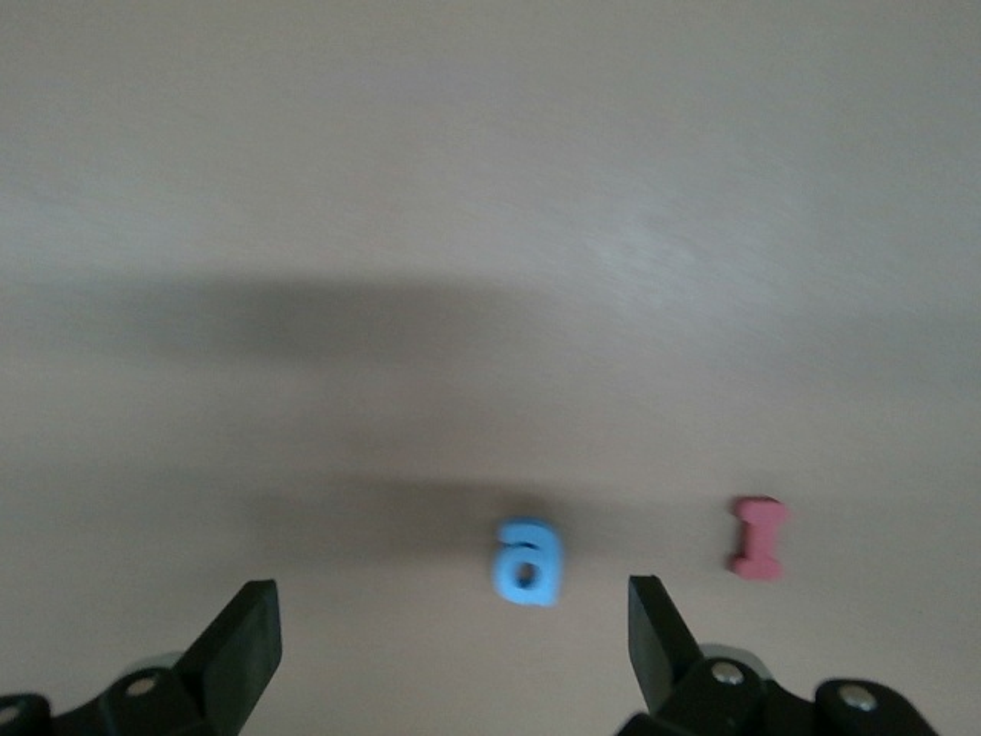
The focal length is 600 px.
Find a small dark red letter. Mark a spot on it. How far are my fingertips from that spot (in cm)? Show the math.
Where the fingertips would meet: pixel (454, 586), depth ≈ 16.4 cm
Small dark red letter: pixel (757, 538), depth ≈ 23.3 cm
Ahead = object depth - fingertip depth = 23.3 - 16.4 = 6.9 cm
Right of the fingertips ≈ 11.5 cm
Down from the fingertips ≈ 0.7 cm
Total distance = √(ahead² + right² + down²) = √(6.9² + 11.5² + 0.7²) = 13.4 cm
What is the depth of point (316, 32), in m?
0.212
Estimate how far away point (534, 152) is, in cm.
21.8
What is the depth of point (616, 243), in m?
0.222
